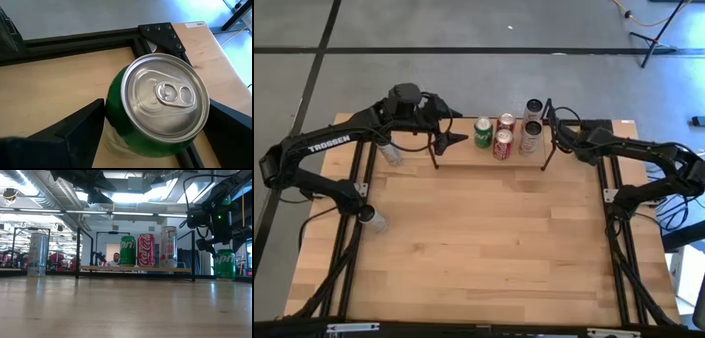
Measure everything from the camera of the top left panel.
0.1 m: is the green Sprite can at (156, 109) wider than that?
No
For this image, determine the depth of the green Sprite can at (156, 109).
Approx. 8.8 cm
